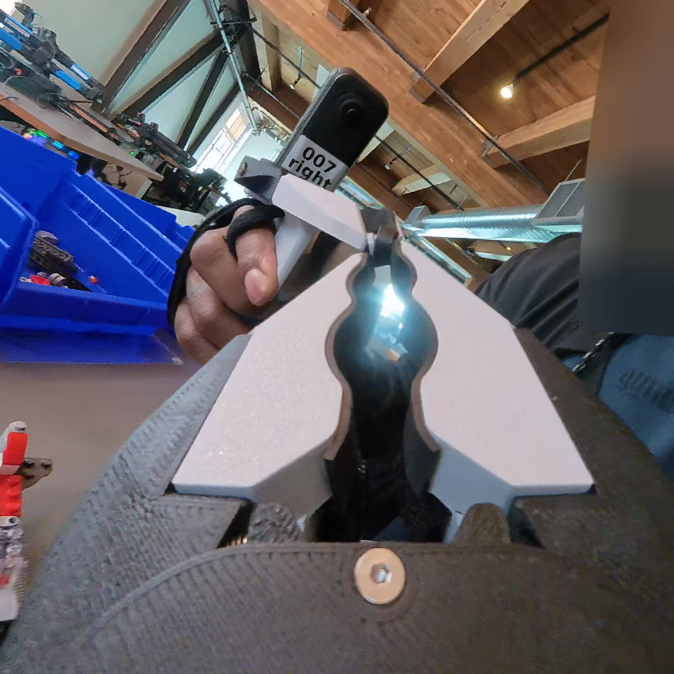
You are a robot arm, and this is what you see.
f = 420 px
### Give the depth of point (x=529, y=52) relative to the camera.
The depth is 10.4 ft.

### Give the depth of point (x=557, y=30) relative to the camera.
The depth is 9.2 ft.

### Give the depth of point (x=345, y=308) relative to the camera.
The depth is 0.3 ft.

### Give the depth of point (x=563, y=116) relative to the camera.
The depth is 11.2 ft.

### Give the depth of point (x=153, y=47) relative to the camera.
The depth is 15.8 ft.

